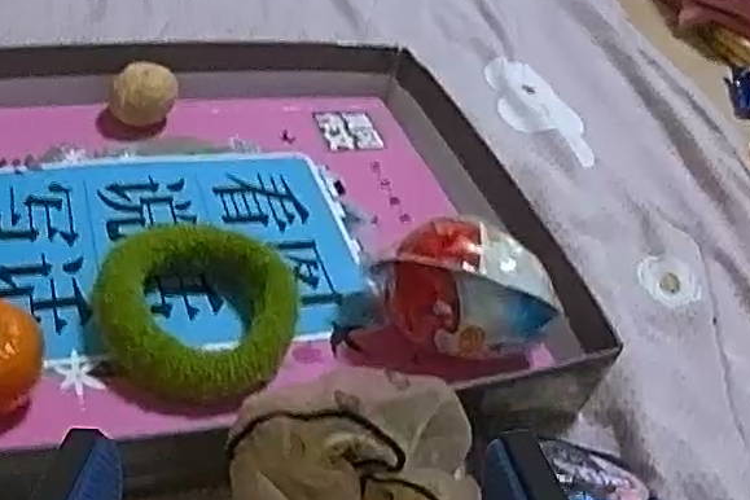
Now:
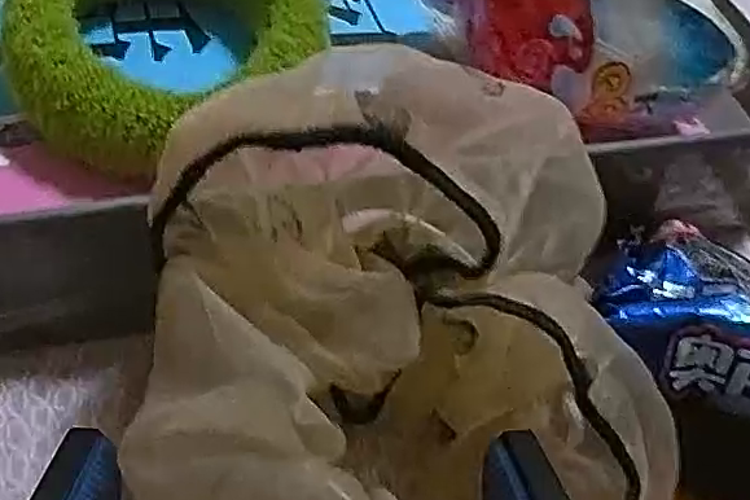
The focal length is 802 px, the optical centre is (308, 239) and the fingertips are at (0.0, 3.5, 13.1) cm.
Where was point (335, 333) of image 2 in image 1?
[317, 497]
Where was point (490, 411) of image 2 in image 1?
out of view
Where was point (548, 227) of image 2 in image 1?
[435, 446]
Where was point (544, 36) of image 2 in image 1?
[430, 313]
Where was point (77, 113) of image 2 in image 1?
[156, 366]
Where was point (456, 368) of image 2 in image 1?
out of view
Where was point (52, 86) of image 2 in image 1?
[140, 349]
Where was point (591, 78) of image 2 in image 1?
[458, 336]
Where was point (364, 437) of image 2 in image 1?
out of view
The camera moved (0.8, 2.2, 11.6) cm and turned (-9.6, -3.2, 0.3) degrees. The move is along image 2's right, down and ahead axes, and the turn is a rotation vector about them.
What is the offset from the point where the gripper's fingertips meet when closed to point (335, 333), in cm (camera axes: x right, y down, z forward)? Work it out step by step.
In image 1: (317, 497)
Lens distortion: too large to triangulate
Estimated depth ≈ 10.5 cm
Right of the camera = (x - centre x) × depth / focal length = (335 - 308) × 10.5 / 802 = 0.4 cm
Down from the camera = (y - centre y) × depth / focal length = (333 - 239) × 10.5 / 802 = 1.2 cm
Offset = (right, down, depth) - fingertips = (0.4, 1.2, 10.5) - (0.0, 3.5, 13.1) = (0.4, -2.3, -2.6) cm
Would the fingertips close on that exact spot? no
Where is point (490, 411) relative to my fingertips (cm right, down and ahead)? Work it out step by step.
In image 1: out of view, so can't triangulate
Estimated depth ≈ 11.2 cm
Right of the camera = (x - centre x) × depth / focal length = (490 - 308) × 11.2 / 802 = 2.5 cm
Down from the camera = (y - centre y) × depth / focal length = (411 - 239) × 11.2 / 802 = 2.4 cm
Offset = (right, down, depth) - fingertips = (2.5, 2.4, 11.2) - (0.0, 3.5, 13.1) = (2.5, -1.1, -1.9) cm
Would the fingertips close on that exact spot? maybe
